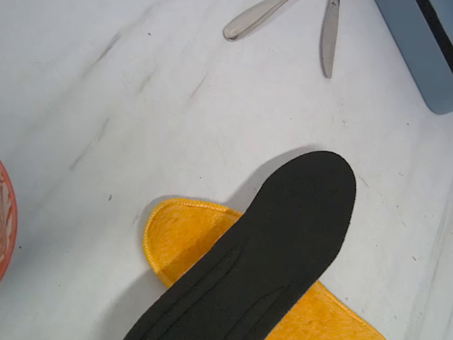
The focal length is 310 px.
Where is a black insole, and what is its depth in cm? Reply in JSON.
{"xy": [194, 337], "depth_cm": 20.1}
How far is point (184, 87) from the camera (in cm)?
25.3
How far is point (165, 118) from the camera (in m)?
0.241
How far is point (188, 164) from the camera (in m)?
0.241
